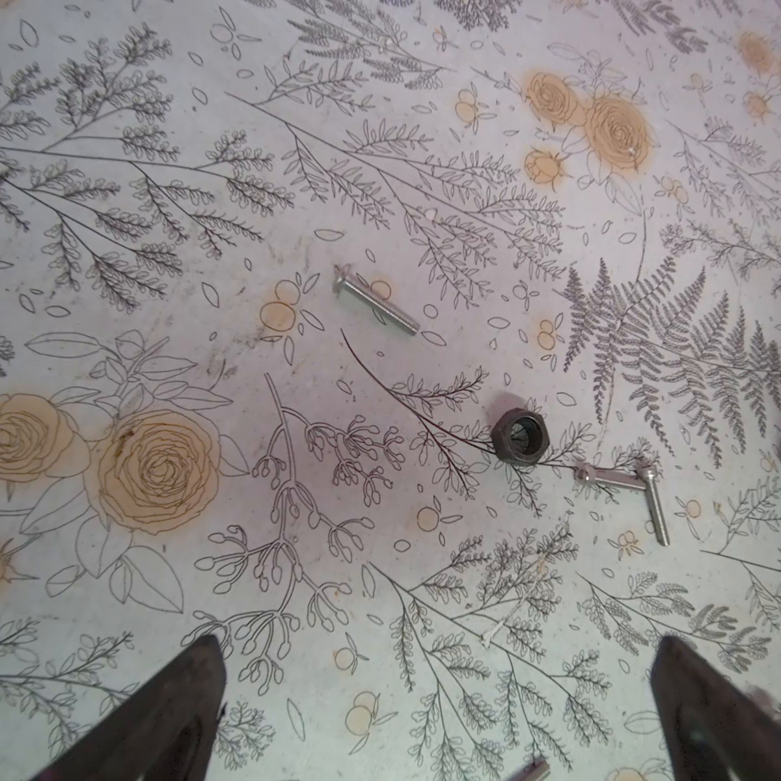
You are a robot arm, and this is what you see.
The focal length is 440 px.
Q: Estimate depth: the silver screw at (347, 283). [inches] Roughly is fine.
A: 7 in
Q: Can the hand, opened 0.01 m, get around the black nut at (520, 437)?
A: no
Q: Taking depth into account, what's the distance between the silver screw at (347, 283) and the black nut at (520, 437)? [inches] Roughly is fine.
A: 4 in
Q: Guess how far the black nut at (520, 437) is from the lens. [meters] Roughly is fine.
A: 0.19 m
